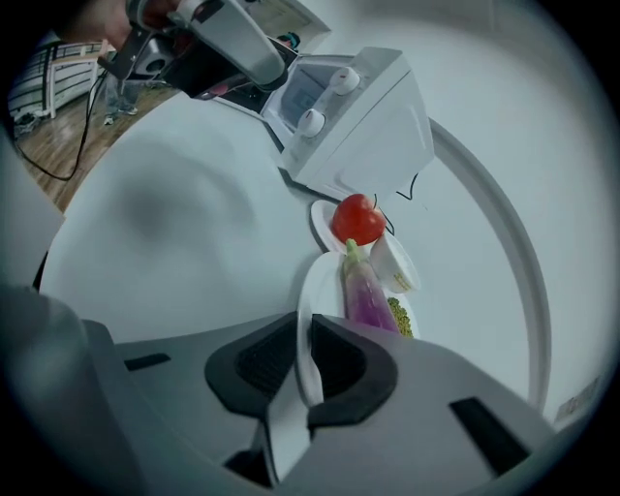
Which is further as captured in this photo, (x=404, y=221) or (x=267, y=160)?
(x=404, y=221)

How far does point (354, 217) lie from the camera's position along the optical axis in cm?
19.3

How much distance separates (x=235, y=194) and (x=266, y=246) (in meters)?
0.073

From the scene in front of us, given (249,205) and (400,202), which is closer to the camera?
(249,205)

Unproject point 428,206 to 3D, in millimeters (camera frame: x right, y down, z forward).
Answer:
(921, -288, 924)

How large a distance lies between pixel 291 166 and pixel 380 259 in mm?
194

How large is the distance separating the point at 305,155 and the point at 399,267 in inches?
7.76

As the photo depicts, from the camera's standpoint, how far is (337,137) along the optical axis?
0.560 ft

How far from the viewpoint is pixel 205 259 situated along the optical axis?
3.67 inches

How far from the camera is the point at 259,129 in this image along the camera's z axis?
34.6 cm

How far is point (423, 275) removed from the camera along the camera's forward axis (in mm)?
979

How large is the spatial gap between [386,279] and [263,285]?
0.153 meters

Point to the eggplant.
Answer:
(366, 291)

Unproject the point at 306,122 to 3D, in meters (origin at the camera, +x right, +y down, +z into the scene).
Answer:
(-0.003, -0.167, 0.168)

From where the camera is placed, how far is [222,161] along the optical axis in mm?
167

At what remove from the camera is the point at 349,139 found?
17.7 cm

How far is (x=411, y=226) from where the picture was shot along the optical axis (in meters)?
1.030

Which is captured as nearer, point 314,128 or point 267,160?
point 314,128
